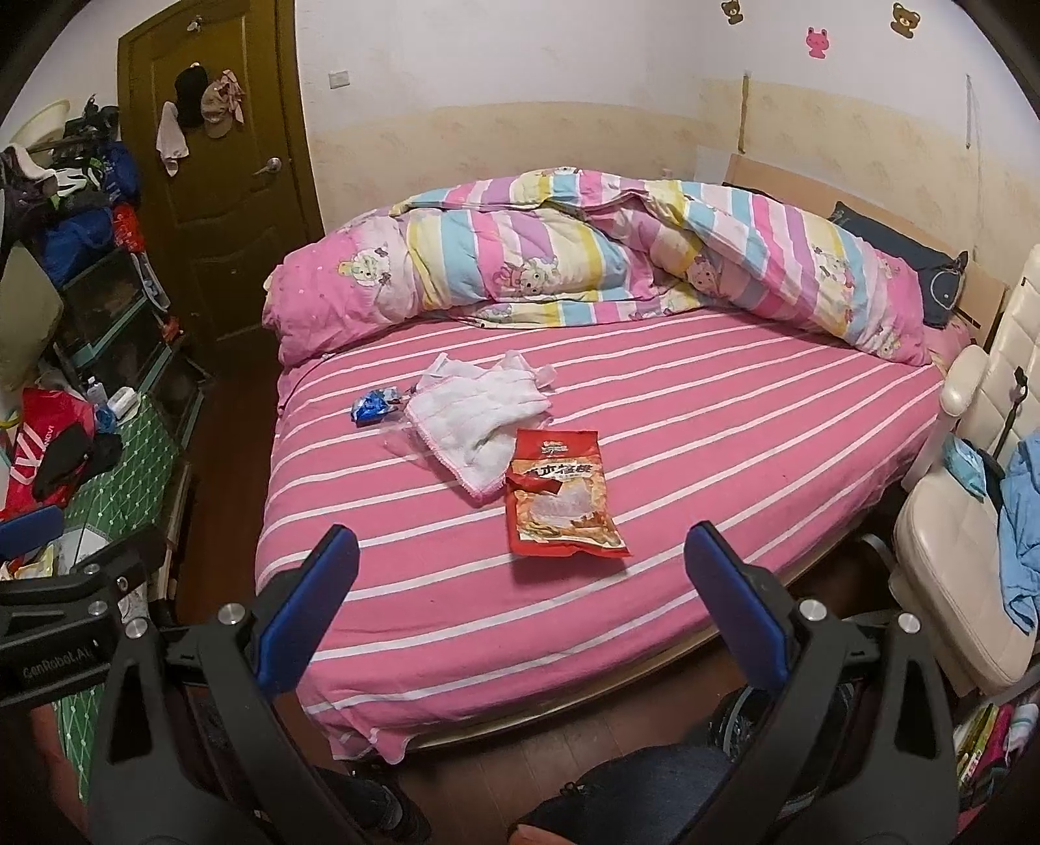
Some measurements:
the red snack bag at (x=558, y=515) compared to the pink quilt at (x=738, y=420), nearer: red snack bag
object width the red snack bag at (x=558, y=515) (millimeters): 120
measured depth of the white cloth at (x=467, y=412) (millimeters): 534
